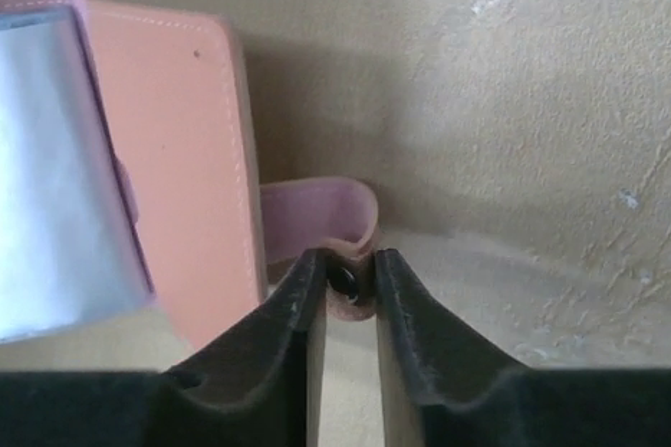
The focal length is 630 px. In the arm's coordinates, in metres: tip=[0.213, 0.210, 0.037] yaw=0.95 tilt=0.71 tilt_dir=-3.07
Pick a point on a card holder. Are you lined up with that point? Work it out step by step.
Card holder: at (164, 56)
Going straight down, the gripper lands at: (369, 245)
Error right in the picture: about -0.045 m
Error up in the picture: about 0.046 m
Picture right, in the arm's axes = (cos(yaw), sin(yaw)) = (cos(0.95), sin(0.95)) = (0.582, 0.813)
Picture up, in the arm's axes = (-sin(yaw), cos(yaw)) = (-0.813, 0.582)
Move = error right * picture right + error up * picture up = -0.045 * (0.582, 0.813) + 0.046 * (-0.813, 0.582) = (-0.064, -0.010) m
Goal = tip + move = (0.213, 0.210) + (-0.064, -0.010) = (0.149, 0.200) m
Length of the move = sqrt((-0.064)^2 + (-0.010)^2) = 0.065 m
Lined up (within 0.02 m)? 0.065 >= 0.02, so no
